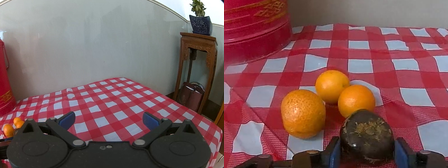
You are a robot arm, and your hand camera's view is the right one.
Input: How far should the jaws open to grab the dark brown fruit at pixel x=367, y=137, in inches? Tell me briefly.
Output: I'd put it at 1.4 in.
